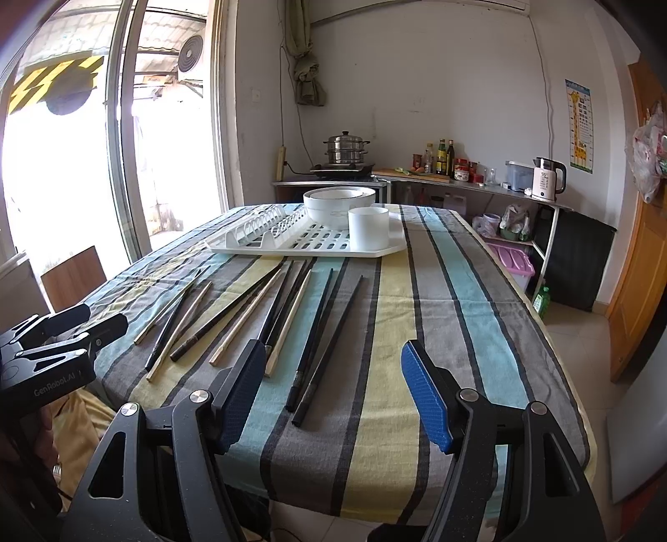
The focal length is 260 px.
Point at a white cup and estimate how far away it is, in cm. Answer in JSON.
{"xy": [369, 222], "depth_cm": 39.1}
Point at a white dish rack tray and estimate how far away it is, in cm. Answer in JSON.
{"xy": [318, 242], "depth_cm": 47.2}
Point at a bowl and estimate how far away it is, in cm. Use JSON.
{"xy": [327, 206], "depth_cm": 47.9}
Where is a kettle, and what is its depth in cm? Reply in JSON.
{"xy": [540, 189], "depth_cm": 95.5}
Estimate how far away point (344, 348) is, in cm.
23.7
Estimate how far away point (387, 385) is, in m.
0.195
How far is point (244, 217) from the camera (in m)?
0.716
